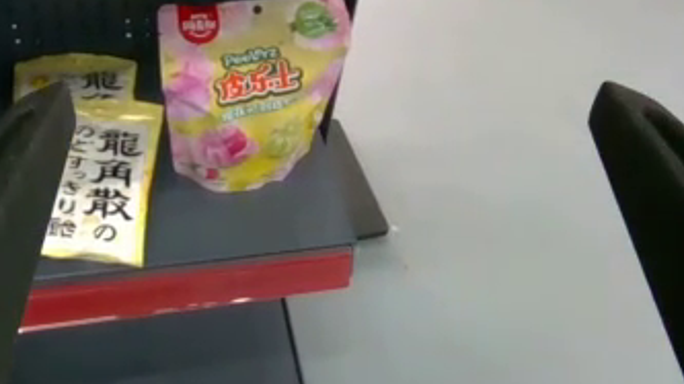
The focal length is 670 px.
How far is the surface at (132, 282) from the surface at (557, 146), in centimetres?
125.2 centimetres.
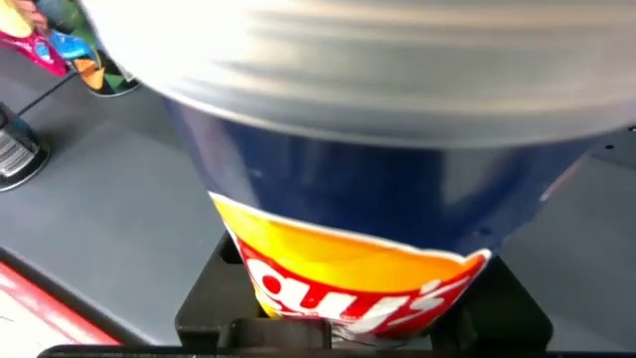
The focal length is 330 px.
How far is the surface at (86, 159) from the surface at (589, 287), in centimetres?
42.4 centimetres.
